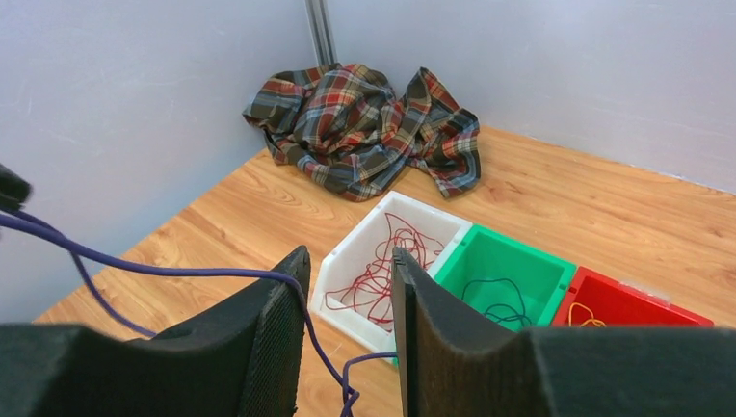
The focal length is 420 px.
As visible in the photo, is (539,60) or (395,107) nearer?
(539,60)

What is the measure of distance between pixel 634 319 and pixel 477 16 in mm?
483

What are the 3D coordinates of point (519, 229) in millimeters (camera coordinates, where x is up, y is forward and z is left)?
(-30, 581, -213)

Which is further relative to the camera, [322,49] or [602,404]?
[322,49]

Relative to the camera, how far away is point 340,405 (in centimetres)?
44.3

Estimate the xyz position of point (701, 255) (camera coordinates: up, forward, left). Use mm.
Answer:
(-59, 513, -417)

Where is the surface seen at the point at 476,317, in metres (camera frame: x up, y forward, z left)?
(-0.022, 0.085, -0.022)

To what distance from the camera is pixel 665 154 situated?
1.966 feet

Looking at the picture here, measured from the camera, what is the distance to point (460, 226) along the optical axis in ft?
1.625

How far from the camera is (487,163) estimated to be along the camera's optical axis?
2.260ft

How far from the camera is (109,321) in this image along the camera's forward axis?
559mm

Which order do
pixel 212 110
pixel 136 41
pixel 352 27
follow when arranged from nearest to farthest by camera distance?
pixel 136 41, pixel 212 110, pixel 352 27

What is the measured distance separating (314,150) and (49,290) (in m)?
0.461

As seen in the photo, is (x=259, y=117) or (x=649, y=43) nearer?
(x=649, y=43)

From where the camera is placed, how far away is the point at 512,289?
1.657 ft

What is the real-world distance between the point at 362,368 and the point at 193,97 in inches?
20.55

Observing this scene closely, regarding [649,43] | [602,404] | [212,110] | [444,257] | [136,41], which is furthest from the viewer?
[212,110]

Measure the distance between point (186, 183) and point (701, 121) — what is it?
80.3 cm

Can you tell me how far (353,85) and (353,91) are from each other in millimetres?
23

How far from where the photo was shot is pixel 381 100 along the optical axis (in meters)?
0.765

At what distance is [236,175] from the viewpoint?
2.465 ft

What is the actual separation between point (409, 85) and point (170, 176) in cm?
46.7

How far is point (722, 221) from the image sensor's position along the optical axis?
54.4 centimetres
